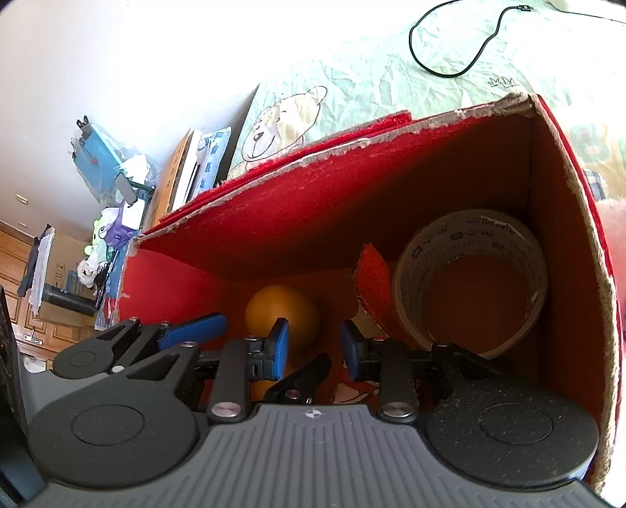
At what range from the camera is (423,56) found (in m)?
0.286

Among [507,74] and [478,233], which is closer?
[478,233]

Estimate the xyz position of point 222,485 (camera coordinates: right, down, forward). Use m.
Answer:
(-0.015, 0.038, 0.035)

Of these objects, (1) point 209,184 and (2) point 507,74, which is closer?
(2) point 507,74

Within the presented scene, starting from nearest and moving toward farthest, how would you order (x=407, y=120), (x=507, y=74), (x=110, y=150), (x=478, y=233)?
(x=407, y=120) < (x=478, y=233) < (x=507, y=74) < (x=110, y=150)

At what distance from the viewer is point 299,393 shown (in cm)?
12.8

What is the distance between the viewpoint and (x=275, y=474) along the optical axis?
0.128ft

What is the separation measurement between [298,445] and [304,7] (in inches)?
21.32

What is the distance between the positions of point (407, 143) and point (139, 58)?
2.077ft

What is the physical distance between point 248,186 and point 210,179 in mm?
409

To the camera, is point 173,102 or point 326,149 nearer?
point 326,149

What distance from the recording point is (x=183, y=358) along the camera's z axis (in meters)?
0.078

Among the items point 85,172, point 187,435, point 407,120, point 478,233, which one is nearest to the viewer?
point 187,435

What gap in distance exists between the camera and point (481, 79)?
227 millimetres

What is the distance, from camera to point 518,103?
73 mm

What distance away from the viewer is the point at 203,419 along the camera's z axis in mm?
53

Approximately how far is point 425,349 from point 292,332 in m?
0.099

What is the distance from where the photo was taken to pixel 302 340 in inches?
8.00

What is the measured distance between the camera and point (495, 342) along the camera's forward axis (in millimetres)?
154

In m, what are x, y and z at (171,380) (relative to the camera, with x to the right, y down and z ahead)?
(-0.037, 0.033, 0.064)

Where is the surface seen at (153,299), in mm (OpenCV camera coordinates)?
(-143, 41, 231)

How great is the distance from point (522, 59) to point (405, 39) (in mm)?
177

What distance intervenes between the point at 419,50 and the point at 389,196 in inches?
11.61
